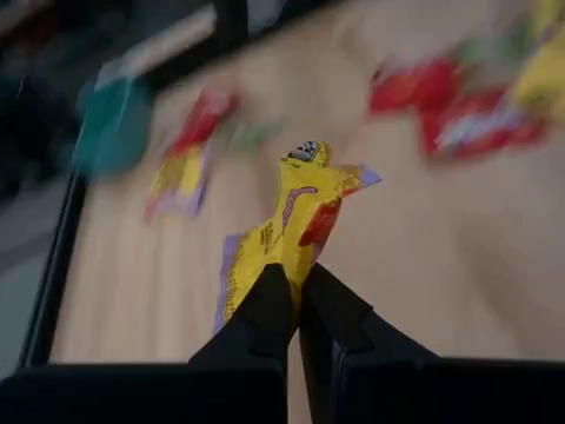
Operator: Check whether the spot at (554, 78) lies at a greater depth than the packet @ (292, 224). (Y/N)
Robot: Y
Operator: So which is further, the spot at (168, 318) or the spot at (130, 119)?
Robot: The spot at (130, 119)
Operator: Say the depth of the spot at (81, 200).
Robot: 0.487 metres
